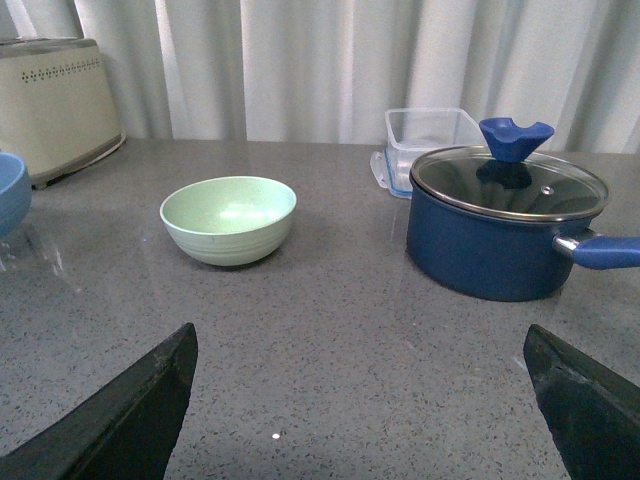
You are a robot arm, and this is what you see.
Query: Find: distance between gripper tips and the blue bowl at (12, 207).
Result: 391 mm
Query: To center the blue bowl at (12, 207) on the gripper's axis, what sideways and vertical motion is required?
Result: left 289 mm; down 80 mm
